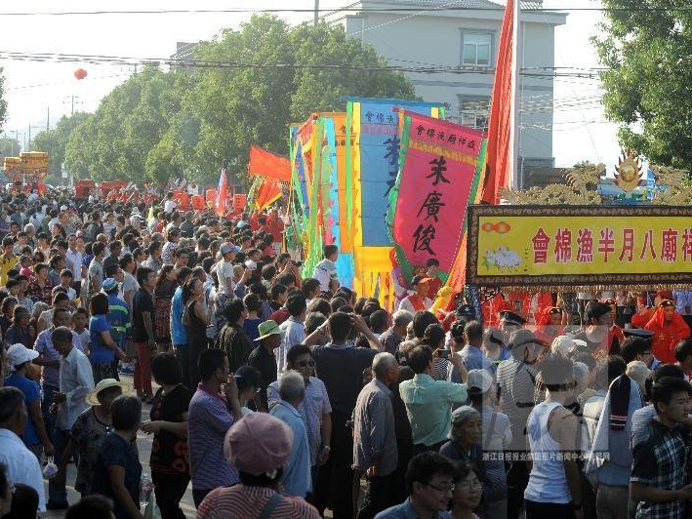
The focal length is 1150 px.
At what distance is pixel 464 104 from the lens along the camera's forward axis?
55558mm

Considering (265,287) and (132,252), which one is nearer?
(265,287)

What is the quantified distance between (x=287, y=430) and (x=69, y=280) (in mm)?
10168

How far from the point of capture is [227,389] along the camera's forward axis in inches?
271

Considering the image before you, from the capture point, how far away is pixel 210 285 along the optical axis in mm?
13745

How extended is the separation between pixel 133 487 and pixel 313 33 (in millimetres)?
33912

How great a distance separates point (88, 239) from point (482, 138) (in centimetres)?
1104

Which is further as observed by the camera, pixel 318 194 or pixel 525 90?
pixel 525 90

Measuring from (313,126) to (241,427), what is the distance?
13459mm

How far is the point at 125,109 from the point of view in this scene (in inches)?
2720

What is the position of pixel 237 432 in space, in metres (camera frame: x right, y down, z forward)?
(-0.41, 0.65, 4.32)

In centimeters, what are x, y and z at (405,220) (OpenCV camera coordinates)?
(68, -44, 1312)

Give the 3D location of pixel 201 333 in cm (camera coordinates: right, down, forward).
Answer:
(-150, 77, 1196)

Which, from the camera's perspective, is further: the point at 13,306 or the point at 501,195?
the point at 13,306

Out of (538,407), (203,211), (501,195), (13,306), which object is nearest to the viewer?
(538,407)

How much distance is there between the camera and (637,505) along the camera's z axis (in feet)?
21.1

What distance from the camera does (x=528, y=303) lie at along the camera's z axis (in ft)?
42.6

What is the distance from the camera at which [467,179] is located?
13257mm

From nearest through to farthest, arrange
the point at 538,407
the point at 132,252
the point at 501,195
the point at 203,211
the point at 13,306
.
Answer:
the point at 538,407 → the point at 501,195 → the point at 13,306 → the point at 132,252 → the point at 203,211

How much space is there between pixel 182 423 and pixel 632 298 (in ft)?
37.3

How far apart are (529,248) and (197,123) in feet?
143

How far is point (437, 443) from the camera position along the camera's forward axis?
7.56 metres

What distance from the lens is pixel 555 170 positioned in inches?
1091
